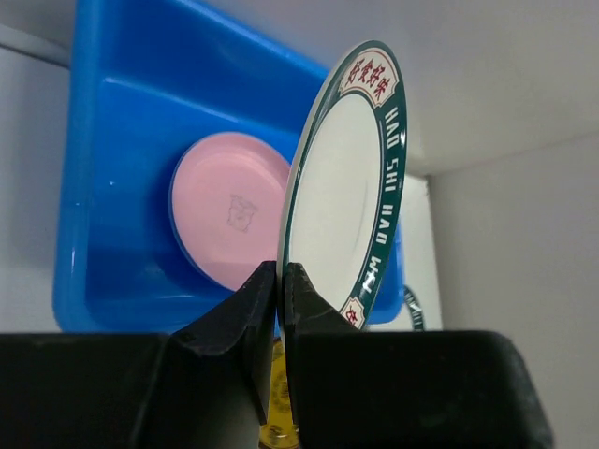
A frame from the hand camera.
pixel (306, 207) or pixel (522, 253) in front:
pixel (306, 207)
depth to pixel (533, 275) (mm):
711
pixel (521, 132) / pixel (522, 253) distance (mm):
239
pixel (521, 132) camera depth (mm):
652
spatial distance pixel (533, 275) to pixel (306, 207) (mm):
708
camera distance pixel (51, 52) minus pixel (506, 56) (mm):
-83
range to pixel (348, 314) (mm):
241
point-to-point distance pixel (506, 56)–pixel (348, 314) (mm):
391
